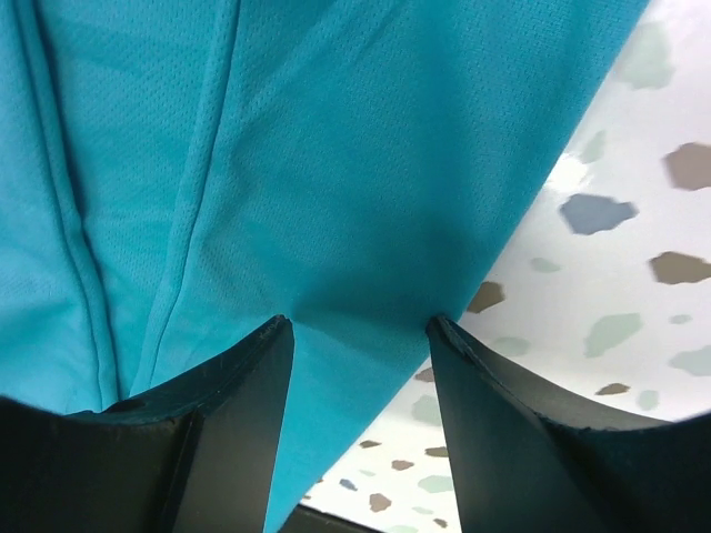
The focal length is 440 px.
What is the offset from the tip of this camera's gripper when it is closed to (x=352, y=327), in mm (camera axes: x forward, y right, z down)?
(1, -3, 1)

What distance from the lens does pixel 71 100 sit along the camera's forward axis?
11.8 cm

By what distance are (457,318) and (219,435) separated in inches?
3.49

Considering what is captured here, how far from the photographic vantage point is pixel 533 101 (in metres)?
0.102

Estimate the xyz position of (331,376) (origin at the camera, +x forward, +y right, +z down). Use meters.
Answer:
(0.167, -0.013, 0.040)

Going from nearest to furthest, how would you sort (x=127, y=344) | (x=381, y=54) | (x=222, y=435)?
(x=222, y=435) < (x=381, y=54) < (x=127, y=344)

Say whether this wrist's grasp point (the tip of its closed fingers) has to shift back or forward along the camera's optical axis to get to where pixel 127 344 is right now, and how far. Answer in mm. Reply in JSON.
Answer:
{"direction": "forward", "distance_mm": 26}

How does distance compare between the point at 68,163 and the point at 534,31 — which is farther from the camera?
the point at 68,163

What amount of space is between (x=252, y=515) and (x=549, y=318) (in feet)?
0.340

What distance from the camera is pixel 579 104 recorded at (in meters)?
0.101

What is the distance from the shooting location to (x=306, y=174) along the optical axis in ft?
0.399

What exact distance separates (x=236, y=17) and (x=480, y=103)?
0.060 metres

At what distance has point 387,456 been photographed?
20.4 centimetres

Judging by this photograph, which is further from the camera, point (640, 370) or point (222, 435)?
point (640, 370)

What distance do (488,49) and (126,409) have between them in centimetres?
10.1

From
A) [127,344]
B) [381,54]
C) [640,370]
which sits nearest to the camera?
[381,54]

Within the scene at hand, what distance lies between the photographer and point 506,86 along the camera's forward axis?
100 millimetres

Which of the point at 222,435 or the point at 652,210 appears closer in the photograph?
the point at 222,435

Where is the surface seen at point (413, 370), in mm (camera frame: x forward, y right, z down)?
(162, 18, 36)

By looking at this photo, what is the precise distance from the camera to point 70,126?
4.84 inches

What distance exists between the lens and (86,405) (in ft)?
0.664

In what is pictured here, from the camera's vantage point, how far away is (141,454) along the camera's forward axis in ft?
0.167

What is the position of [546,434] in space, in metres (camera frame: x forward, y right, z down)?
(0.057, 0.024, 0.021)

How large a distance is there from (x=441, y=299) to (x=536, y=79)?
0.068 m

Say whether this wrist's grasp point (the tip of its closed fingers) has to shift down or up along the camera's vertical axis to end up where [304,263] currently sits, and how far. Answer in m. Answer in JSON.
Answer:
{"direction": "up", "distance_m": 0.021}

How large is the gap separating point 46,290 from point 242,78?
0.117 m

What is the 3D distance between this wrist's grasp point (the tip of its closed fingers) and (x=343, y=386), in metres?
0.035
